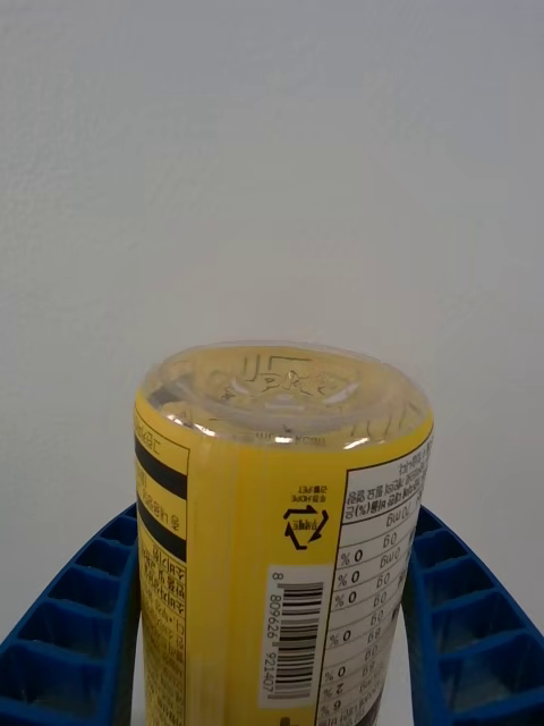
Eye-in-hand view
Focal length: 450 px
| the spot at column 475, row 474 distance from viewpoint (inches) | 8.5 |
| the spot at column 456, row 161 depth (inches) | 7.0 |
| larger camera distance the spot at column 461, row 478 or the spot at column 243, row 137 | spot at column 461, row 478 |
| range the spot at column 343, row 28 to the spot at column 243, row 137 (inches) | 2.2 |
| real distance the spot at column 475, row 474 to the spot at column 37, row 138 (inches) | 9.7 |
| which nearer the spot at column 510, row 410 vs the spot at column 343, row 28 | spot at column 343, row 28 |
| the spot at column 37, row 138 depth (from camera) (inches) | 7.1 |
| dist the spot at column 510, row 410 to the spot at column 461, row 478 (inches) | 1.6 |
